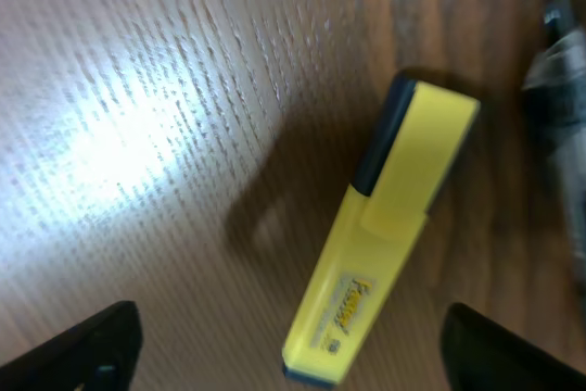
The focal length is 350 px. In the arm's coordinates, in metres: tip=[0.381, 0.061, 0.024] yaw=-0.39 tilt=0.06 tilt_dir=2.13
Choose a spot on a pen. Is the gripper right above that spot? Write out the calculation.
Pen: pixel (578, 206)
Spot straight below the gripper: (290, 252)
Offset right in the image ~ 0.083 m
Offset up in the image ~ 0.028 m
Image right, in the arm's axes = (cos(yaw), sin(yaw)) = (cos(-0.39), sin(-0.39)) = (0.925, -0.380)
Image up, in the arm's axes = (-sin(yaw), cos(yaw)) = (0.380, 0.925)
Move = offset right * image right + offset up * image up = 0.083 * (0.925, -0.380) + 0.028 * (0.380, 0.925) = (0.087, -0.006) m
Target = tip + move = (0.381, 0.061) + (0.087, -0.006) = (0.468, 0.055) m
Distance to move = sqrt(0.087**2 + (-0.006)**2) = 0.087 m
Lined up (within 0.02 m)? 0.087 >= 0.02, so no
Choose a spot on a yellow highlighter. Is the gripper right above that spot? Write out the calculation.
Yellow highlighter: pixel (374, 241)
Spot straight below the gripper: (290, 252)
Offset right in the image ~ 0.025 m
Offset up in the image ~ 0.015 m
Image right, in the arm's axes = (cos(yaw), sin(yaw)) = (cos(-0.39), sin(-0.39)) = (0.925, -0.380)
Image up, in the arm's axes = (-sin(yaw), cos(yaw)) = (0.380, 0.925)
Move = offset right * image right + offset up * image up = 0.025 * (0.925, -0.380) + 0.015 * (0.380, 0.925) = (0.029, 0.004) m
Target = tip + move = (0.381, 0.061) + (0.029, 0.004) = (0.410, 0.065) m
Distance to move = sqrt(0.029**2 + 0.004**2) = 0.029 m
Lined up (within 0.02 m)? 0.029 >= 0.02, so no
